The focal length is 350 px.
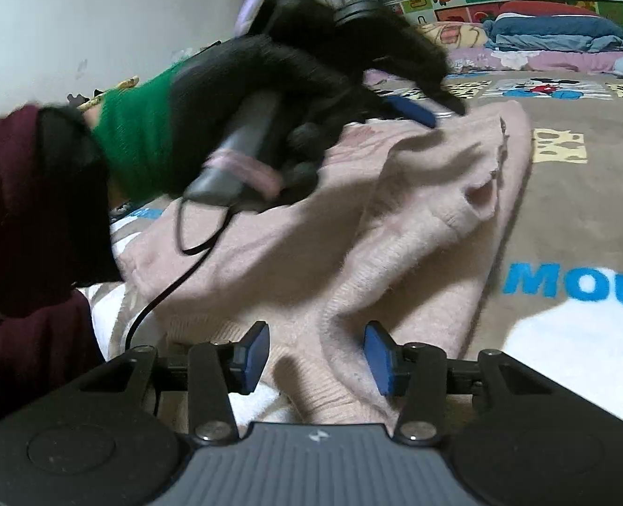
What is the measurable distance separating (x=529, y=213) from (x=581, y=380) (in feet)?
0.486

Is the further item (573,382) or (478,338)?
(478,338)

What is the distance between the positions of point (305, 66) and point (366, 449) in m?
0.175

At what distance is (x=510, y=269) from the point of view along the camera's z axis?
179 mm

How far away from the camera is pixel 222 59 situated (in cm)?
15.9

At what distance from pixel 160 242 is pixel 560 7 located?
176.9 cm

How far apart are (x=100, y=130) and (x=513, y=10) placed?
1.746m

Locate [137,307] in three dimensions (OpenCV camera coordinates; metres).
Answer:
(-0.152, 0.048, 0.274)

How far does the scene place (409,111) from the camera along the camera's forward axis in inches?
10.13

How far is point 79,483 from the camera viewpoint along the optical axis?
1.46 inches

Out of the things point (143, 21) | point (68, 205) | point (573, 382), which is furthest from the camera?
point (143, 21)

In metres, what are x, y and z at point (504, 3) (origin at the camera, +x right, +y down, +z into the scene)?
(0.910, -1.178, 1.139)

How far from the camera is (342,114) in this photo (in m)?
0.195

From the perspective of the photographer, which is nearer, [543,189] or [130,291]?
[543,189]

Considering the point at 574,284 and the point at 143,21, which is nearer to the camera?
the point at 574,284

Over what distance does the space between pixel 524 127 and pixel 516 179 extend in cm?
13.8

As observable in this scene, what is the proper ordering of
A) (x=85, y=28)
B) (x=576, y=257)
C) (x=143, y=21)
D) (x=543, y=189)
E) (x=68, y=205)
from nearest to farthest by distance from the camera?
1. (x=68, y=205)
2. (x=576, y=257)
3. (x=543, y=189)
4. (x=85, y=28)
5. (x=143, y=21)

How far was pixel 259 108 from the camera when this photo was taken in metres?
0.170

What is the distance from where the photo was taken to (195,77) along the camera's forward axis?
15.7cm

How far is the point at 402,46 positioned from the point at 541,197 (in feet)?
0.525

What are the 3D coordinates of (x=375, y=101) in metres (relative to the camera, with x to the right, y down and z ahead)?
(0.047, -0.113, 0.240)

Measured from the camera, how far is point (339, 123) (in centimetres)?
19.5

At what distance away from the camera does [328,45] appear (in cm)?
18.0
